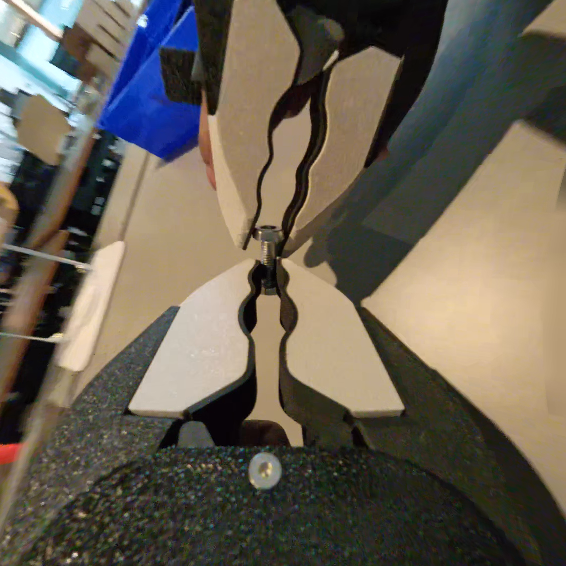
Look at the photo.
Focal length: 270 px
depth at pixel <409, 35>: 11 centimetres
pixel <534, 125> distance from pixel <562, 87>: 2 centimetres
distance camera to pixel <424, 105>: 18 centimetres
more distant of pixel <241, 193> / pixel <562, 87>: Pixel <562, 87>
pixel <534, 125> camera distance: 14 centimetres
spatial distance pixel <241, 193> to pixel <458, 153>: 13 centimetres
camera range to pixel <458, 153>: 16 centimetres
